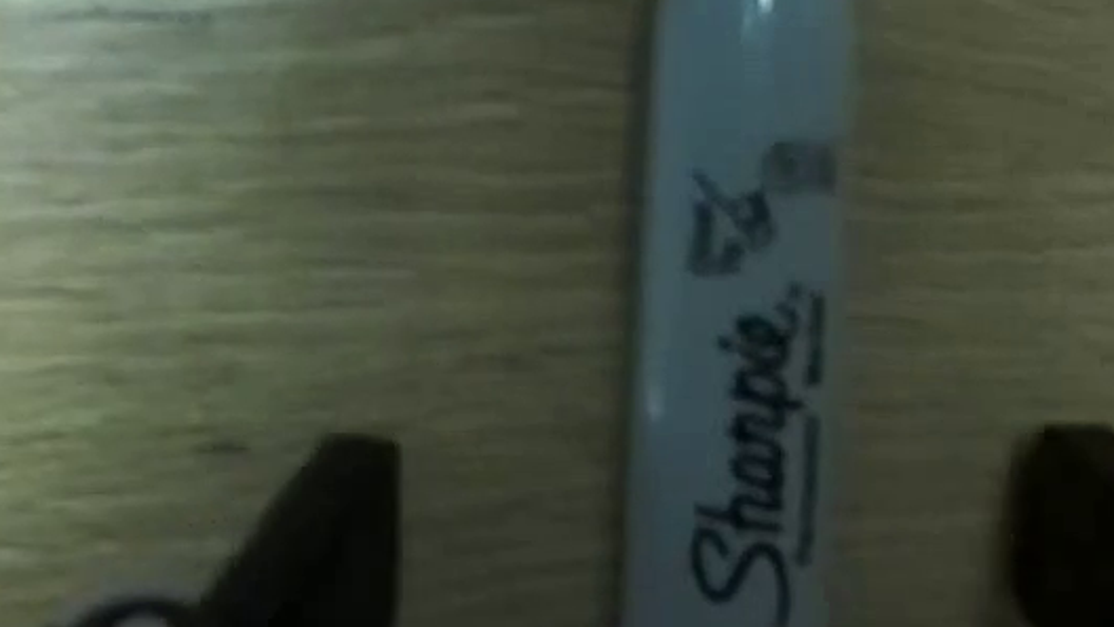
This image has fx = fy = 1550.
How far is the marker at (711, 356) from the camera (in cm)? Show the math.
True size: about 2.0 cm
Edge pixels: (634, 354), (837, 360)
Apparent size = sqrt((837 - 634)^2 + (360 - 354)^2) = 203 px
Distance = focal length * true size / apparent size = 1550 * 2.0 / 203 = 15.3 cm
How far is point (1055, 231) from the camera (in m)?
0.17
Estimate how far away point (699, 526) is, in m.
0.15
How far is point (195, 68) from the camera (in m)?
0.15
